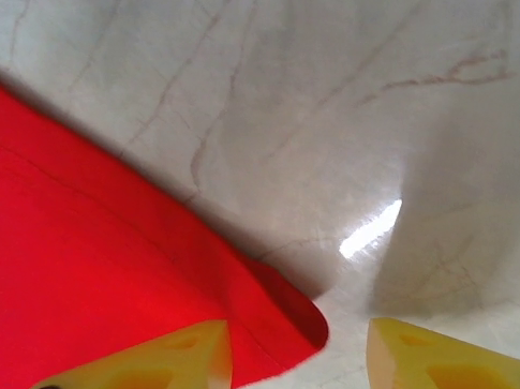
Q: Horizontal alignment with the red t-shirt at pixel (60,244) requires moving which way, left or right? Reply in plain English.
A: The red t-shirt at pixel (60,244) is positioned to the gripper's left.
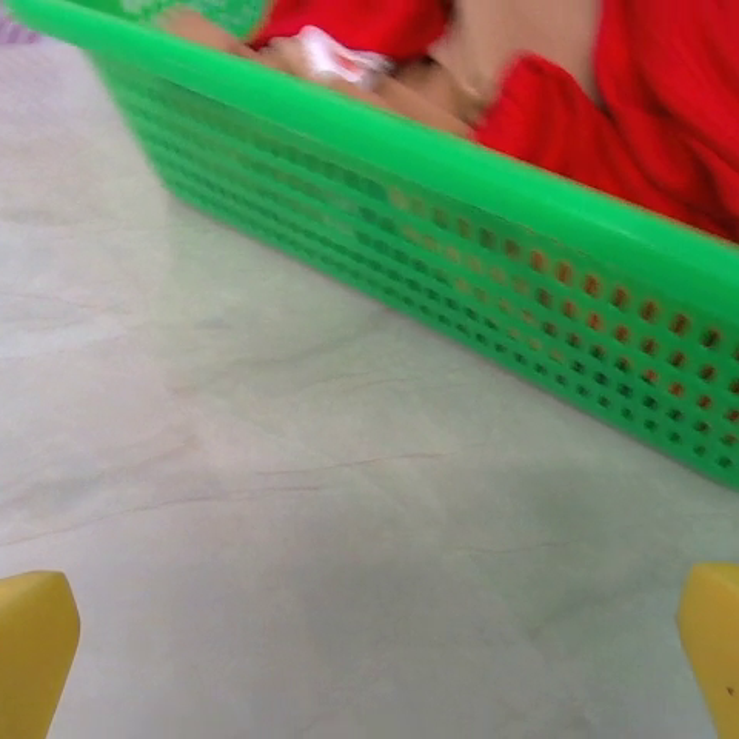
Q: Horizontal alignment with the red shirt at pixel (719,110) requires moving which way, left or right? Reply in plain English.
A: The red shirt at pixel (719,110) is positioned to the gripper's right.
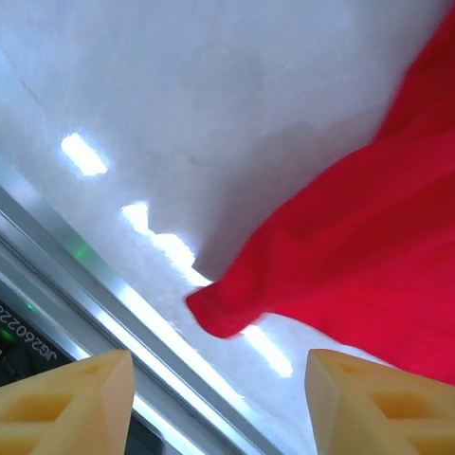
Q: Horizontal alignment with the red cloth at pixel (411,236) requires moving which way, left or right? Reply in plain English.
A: The red cloth at pixel (411,236) is positioned to the gripper's right.
